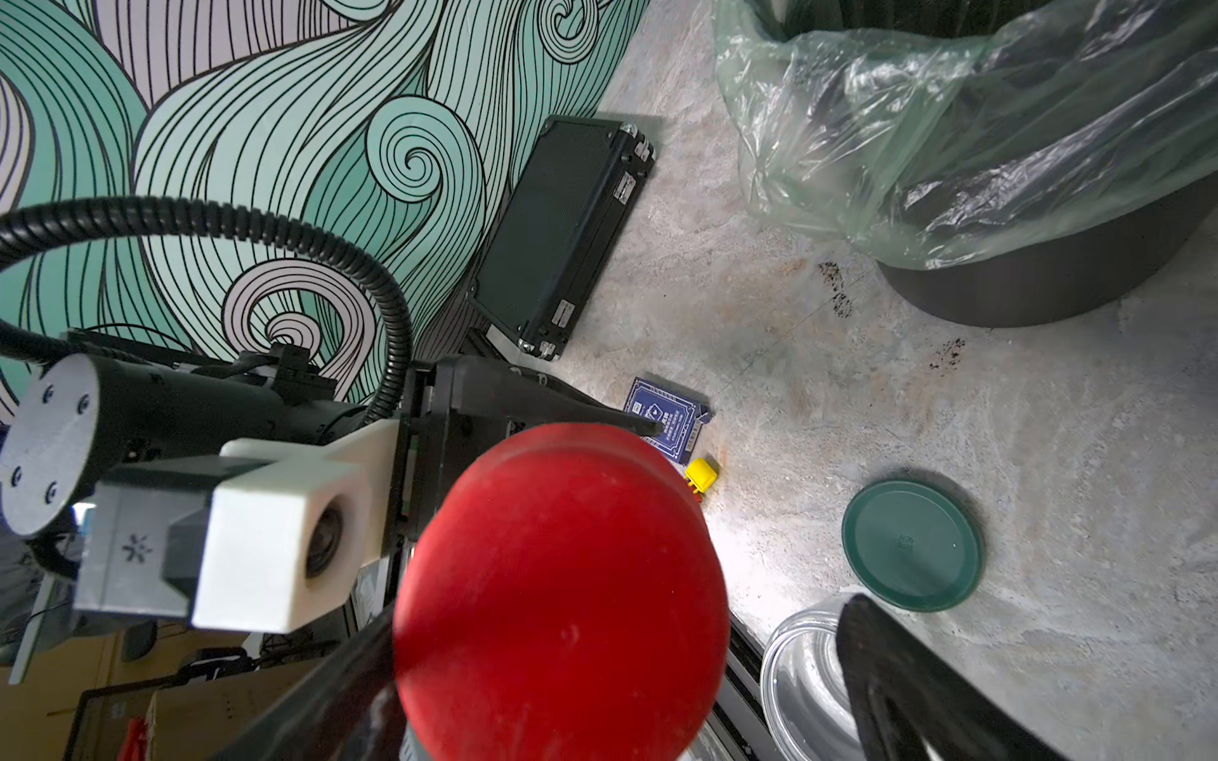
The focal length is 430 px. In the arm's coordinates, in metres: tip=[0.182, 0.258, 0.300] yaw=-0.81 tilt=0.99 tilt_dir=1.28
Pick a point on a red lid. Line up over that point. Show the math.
Red lid: at (560, 593)
Where the gripper would land: (622, 619)
Error right in the picture ≈ 0.005 m (measured parallel to the ground, though from here the point appears left of the landing spot)
Error up in the picture ≈ 0.007 m
Picture right, in the arm's axes = (cos(yaw), sin(yaw)) = (cos(-0.81), sin(-0.81)) = (0.689, -0.724)
Picture up, in the arm's axes = (-sin(yaw), cos(yaw)) = (0.724, 0.689)
Move = error right * picture right + error up * picture up = 0.005 * (0.689, -0.724) + 0.007 * (0.724, 0.689) = (0.009, 0.001) m
Goal = tip + move = (0.182, 0.258) + (0.009, 0.001) = (0.191, 0.259) m
Distance to move = sqrt(0.009^2 + 0.001^2) = 0.009 m
Lined up to begin with (within 0.02 m)? 0.009 < 0.02, so yes
